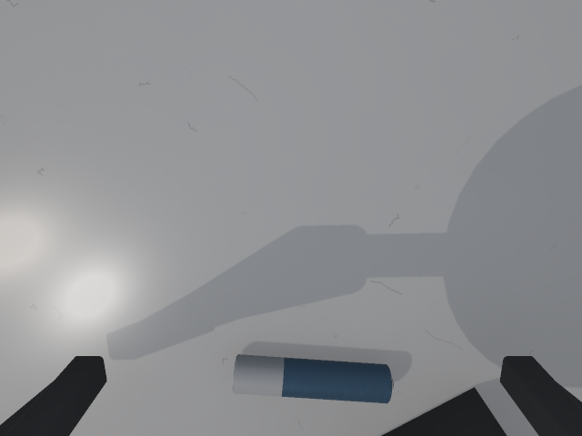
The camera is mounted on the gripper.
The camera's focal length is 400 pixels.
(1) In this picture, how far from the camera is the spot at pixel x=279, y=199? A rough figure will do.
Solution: Its depth is about 0.11 metres.
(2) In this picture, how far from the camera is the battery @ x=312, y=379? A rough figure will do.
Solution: Its depth is about 0.11 metres.
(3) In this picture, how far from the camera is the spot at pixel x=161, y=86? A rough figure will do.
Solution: Its depth is about 0.10 metres.
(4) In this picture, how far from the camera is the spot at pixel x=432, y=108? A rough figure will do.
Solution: Its depth is about 0.10 metres.
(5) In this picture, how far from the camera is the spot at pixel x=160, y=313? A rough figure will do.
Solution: Its depth is about 0.11 metres.
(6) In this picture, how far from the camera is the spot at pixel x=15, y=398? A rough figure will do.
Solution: Its depth is about 0.12 metres.
